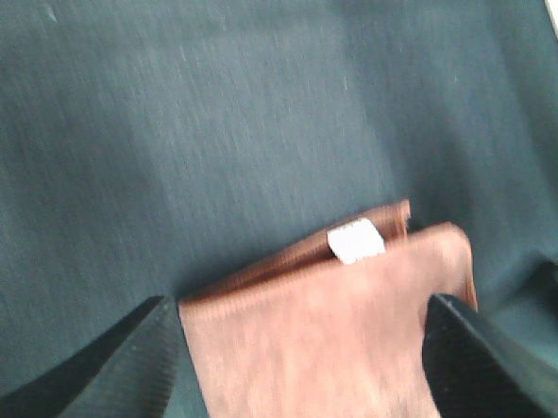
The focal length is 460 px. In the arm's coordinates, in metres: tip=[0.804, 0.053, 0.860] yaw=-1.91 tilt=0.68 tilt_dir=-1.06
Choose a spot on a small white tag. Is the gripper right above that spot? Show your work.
Small white tag: at (356, 241)
Where the gripper would land: (173, 297)
Error right in the image ~ 0.111 m
Error up in the image ~ 0.032 m
Image right, in the arm's axes = (cos(yaw), sin(yaw)) = (cos(-1.91), sin(-1.91)) = (-0.333, -0.943)
Image up, in the arm's axes = (-sin(yaw), cos(yaw)) = (0.943, -0.333)
Move = error right * image right + error up * image up = 0.111 * (-0.333, -0.943) + 0.032 * (0.943, -0.333) = (-0.007, -0.115) m
Goal = tip + move = (0.804, 0.053) + (-0.007, -0.115) = (0.797, -0.062) m
Distance to move = sqrt((-0.007)**2 + (-0.115)**2) = 0.115 m
Lined up (within 0.02 m)? 0.115 >= 0.02, so no
